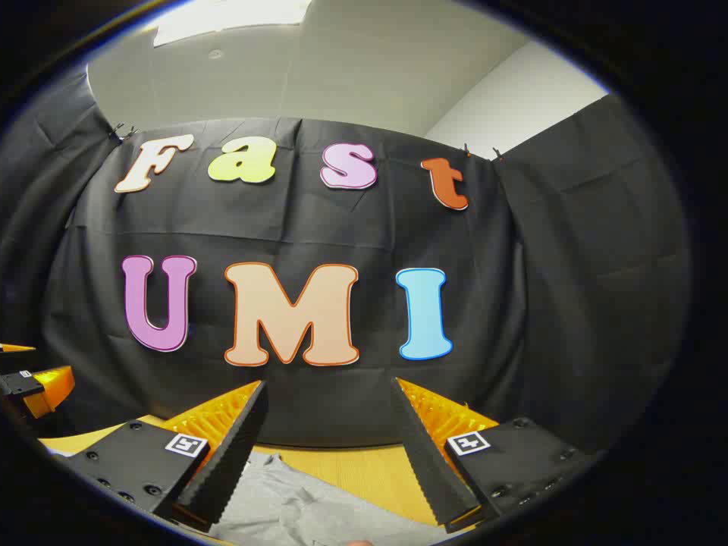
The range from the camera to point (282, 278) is 64 cm.
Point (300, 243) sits 70 cm from the camera.
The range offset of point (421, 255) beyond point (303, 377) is 24 cm.
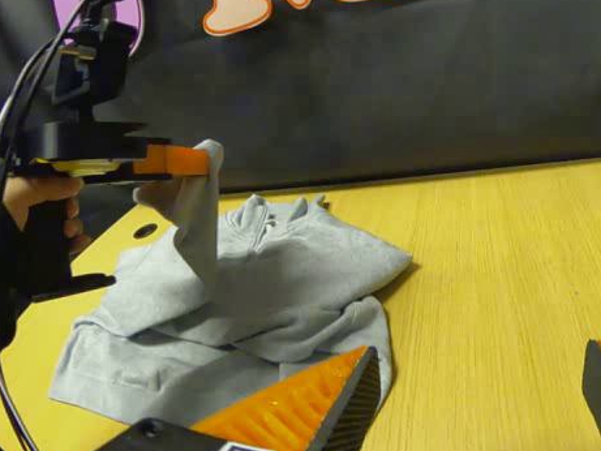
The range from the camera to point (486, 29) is 52 cm.
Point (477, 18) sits 51 cm from the camera.
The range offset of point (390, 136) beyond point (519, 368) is 37 cm.
